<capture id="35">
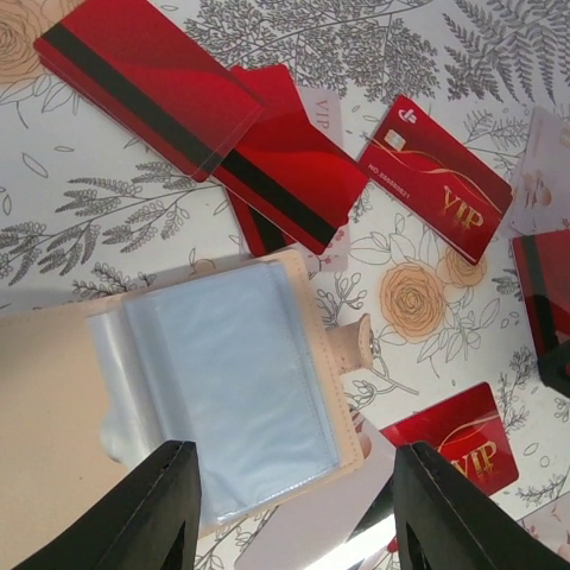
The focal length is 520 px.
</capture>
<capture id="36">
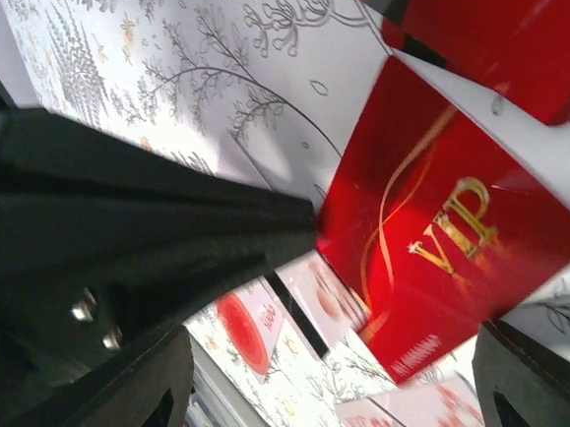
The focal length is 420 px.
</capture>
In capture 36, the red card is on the right.
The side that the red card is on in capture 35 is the right.
